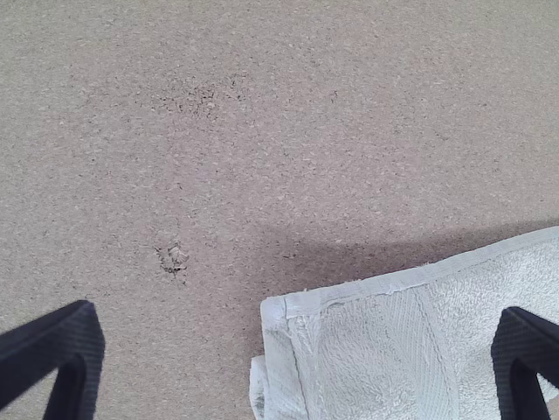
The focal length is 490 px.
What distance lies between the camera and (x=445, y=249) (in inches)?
9.34

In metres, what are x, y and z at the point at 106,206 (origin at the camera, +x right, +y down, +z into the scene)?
(-0.085, -0.005, 0.195)

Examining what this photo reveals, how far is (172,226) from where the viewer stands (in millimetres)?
203

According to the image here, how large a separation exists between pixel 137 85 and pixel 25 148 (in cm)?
6.1

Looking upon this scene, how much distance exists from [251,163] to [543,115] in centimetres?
17.6

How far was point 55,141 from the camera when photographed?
0.19 m

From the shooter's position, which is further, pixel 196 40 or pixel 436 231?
pixel 436 231

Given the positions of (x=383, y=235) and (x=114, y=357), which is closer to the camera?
(x=114, y=357)

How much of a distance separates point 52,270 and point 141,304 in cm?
4.5

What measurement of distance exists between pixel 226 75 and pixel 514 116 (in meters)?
0.16

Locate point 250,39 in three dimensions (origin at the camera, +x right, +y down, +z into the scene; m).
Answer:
(-0.023, -0.081, 0.205)

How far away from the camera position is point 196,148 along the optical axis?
0.20 meters

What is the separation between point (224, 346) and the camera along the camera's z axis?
21.2 centimetres

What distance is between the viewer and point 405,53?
0.738ft

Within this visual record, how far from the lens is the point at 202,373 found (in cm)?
21.1

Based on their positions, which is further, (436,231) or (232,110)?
(436,231)

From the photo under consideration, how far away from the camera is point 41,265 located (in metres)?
0.19

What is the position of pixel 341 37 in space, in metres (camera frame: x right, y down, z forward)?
(0.019, -0.087, 0.216)

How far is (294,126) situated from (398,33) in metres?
0.07

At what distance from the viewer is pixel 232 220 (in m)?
0.21

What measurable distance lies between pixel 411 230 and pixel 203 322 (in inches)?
4.26
